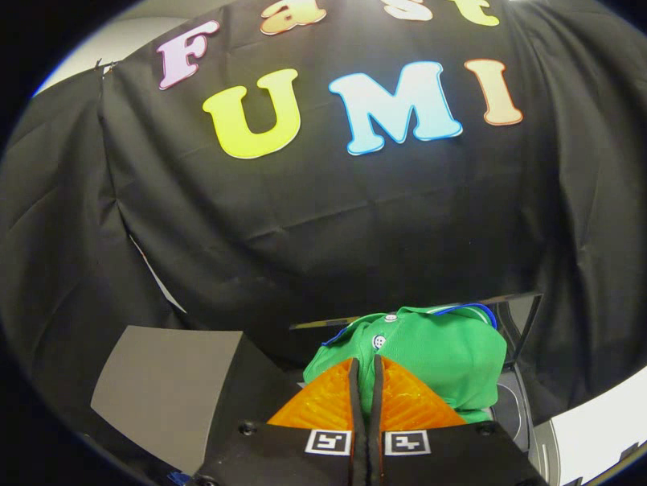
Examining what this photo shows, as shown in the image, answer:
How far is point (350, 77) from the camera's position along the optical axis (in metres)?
0.67

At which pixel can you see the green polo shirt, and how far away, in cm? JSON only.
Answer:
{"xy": [443, 353], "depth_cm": 12.6}

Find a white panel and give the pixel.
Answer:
[620,418]

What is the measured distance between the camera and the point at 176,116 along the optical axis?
0.72m

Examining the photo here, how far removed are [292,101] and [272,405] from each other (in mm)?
907

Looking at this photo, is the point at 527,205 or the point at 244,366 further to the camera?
the point at 527,205

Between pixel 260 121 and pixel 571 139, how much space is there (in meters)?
1.02

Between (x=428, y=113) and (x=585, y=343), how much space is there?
1115mm

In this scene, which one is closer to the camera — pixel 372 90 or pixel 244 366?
pixel 244 366

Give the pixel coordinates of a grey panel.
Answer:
(169, 385)

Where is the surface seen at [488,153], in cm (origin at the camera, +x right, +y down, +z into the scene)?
(53.4, -36.1, 71.3)

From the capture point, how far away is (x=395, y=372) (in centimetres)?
11.1

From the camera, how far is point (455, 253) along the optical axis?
882 millimetres

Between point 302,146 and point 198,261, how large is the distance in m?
0.61

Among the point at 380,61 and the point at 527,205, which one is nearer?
the point at 380,61

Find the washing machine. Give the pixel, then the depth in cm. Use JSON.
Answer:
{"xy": [524, 413], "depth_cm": 26.2}

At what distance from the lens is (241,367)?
0.34 meters

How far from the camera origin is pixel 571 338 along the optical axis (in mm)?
608

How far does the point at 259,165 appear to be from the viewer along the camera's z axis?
2.692ft

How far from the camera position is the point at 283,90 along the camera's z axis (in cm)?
71.3

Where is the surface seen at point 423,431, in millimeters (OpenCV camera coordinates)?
(28, 68, 58)
